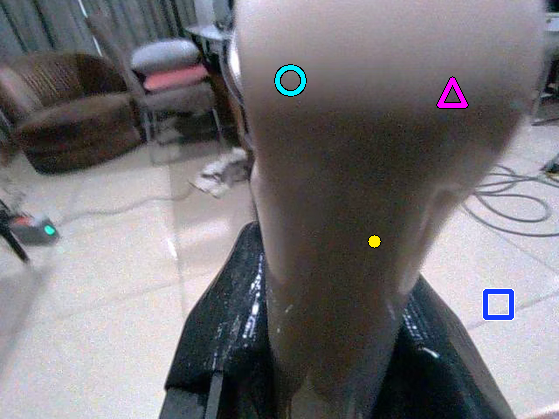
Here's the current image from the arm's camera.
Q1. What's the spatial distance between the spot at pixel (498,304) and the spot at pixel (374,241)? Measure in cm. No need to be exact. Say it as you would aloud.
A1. One hundred five centimetres

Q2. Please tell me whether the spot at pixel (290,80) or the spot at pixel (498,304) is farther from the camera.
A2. The spot at pixel (498,304)

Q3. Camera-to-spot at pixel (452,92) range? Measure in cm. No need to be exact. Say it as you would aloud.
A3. Six centimetres

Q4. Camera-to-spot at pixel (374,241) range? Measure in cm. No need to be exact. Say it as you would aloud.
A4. Six centimetres

